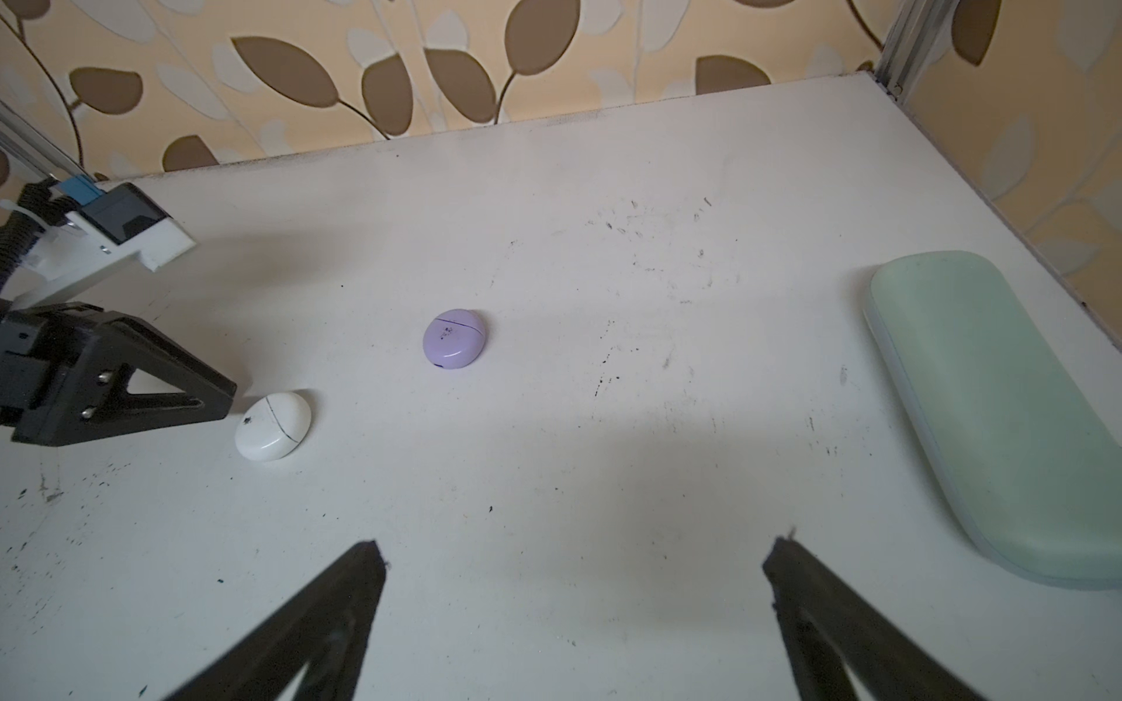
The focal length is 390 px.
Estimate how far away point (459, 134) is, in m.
0.526
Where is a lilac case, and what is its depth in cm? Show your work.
Pixel: (454, 339)
Endpoints: (423, 339), (487, 339)
Size in pixels = 487 - 423 = 64 px
Real size ≈ 5.0 cm
Depth = focal length · real size / size in pixels = 390 · 5.0 / 64 = 30.5 cm
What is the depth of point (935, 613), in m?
0.196
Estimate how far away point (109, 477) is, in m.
0.303
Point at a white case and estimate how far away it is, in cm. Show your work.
Pixel: (274, 424)
Endpoints: (252, 405), (295, 448)
Size in pixels = √((295 - 252)² + (448 - 405)²) = 61 px
Real size ≈ 4.6 cm
Depth = focal length · real size / size in pixels = 390 · 4.6 / 61 = 29.4 cm
